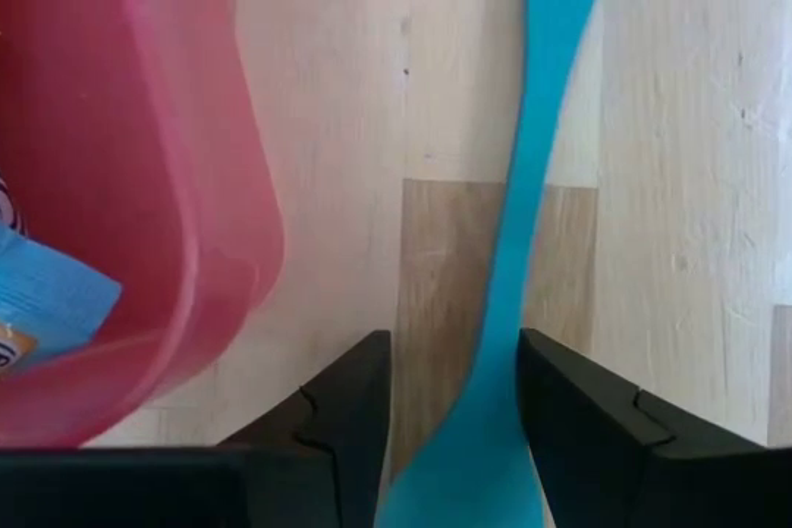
If the end effector should aim straight at the teal spatula near (465, 484), what in-plane move is needed in cm? right: 0.1 centimetres, down: 2.8 centimetres
depth of the teal spatula near (465, 484)
In cm, please. 10.8 centimetres
